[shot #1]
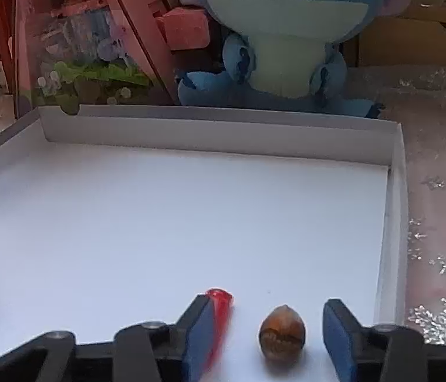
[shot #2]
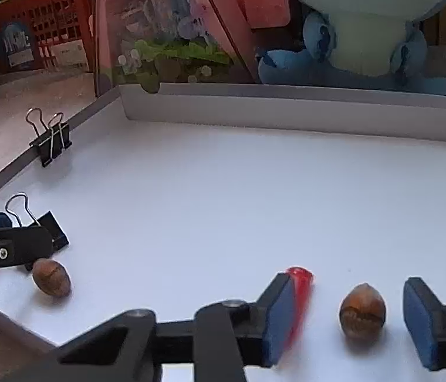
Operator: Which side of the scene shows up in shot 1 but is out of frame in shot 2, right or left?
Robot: right
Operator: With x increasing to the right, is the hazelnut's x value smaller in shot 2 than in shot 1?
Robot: no
